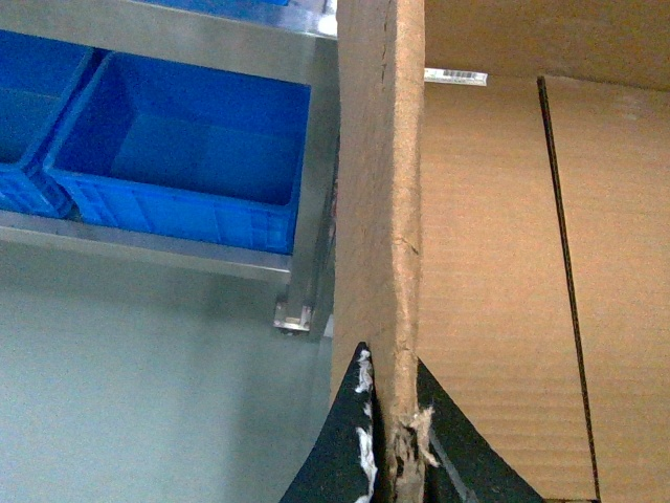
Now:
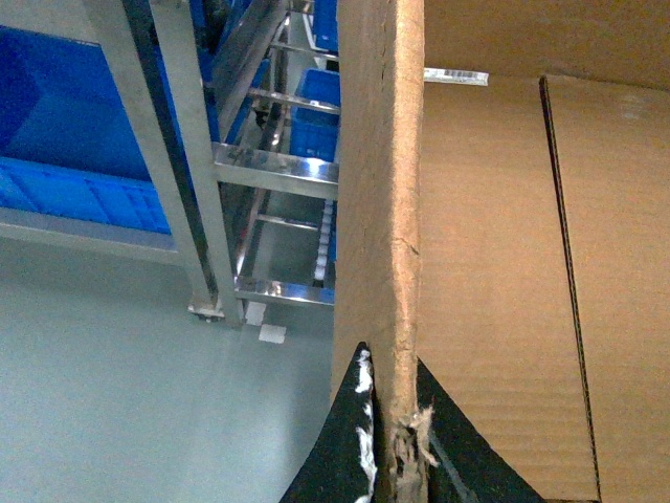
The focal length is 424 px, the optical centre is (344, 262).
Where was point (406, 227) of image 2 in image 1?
moved
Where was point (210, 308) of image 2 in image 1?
[296, 322]
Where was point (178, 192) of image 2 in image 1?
[321, 217]
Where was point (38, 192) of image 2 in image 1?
[156, 213]
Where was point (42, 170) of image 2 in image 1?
[171, 193]
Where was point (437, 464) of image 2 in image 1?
on the gripper
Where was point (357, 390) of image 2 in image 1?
on the gripper
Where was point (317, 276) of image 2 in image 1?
hidden
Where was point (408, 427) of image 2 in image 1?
on the gripper
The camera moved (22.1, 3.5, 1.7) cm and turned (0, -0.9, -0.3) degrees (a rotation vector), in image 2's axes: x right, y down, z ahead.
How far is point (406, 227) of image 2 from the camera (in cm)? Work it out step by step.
Same point in image 1: it moved, so can't triangulate
Depth ≈ 7.5 cm
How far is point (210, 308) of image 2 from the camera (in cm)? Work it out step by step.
Same point in image 1: (296, 322)
Lens distortion: small
Without the rotation = (296, 322) rotated by (0, 0.9, 0.3) degrees = (302, 322)
Shift in x = 302 - 210 = 92 px
Pixels from centre = 302 - 344 = -42 px
Depth = (focal length * move right - pixels from centre * move ahead) / shift = (424 * 22.1 - (-42) * 1.7) / 92 = (9370.4 - (-71.4)) / 92 = 9441.8 / 92 = 102.6 cm
